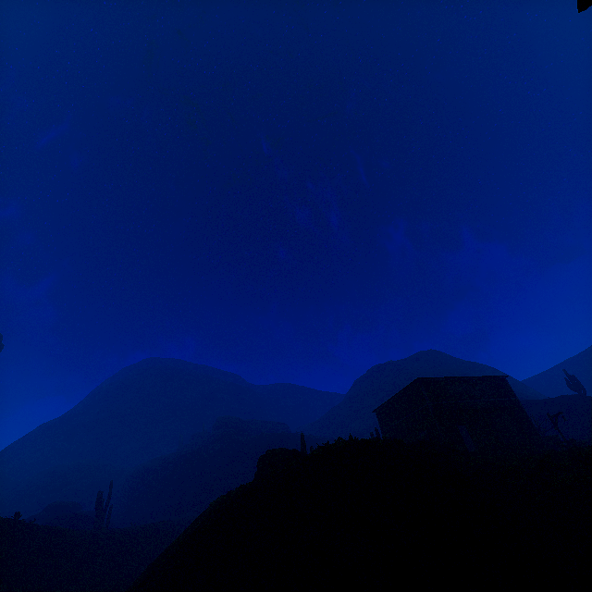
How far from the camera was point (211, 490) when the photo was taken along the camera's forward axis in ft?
141

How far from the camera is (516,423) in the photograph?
2547cm

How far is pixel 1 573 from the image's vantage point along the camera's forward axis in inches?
773

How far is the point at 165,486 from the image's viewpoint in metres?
46.7

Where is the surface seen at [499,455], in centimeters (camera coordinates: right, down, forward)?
(1194, 934, 1733)

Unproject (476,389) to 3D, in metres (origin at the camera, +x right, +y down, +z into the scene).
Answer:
(16.28, 8.45, 26.64)

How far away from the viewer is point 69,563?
2289 centimetres

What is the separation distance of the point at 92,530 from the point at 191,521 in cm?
1140

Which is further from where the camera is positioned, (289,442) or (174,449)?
(174,449)

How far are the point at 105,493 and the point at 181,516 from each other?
25486mm

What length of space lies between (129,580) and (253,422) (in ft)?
144

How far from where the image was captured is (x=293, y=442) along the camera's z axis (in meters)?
50.3

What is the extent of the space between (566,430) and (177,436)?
257ft

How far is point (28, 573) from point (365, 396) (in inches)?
2339

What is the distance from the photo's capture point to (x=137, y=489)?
159 ft

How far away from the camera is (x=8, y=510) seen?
48781mm

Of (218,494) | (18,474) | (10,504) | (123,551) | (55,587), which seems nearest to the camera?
(55,587)

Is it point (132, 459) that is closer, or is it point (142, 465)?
point (142, 465)

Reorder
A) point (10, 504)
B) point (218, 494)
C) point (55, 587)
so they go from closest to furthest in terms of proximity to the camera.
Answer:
point (55, 587) → point (218, 494) → point (10, 504)

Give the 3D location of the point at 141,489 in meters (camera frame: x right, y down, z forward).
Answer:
(-25.17, 31.49, 48.09)

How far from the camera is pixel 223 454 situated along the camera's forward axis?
49.1 meters

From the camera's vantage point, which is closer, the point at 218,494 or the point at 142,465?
the point at 218,494

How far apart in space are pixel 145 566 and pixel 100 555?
12.8ft
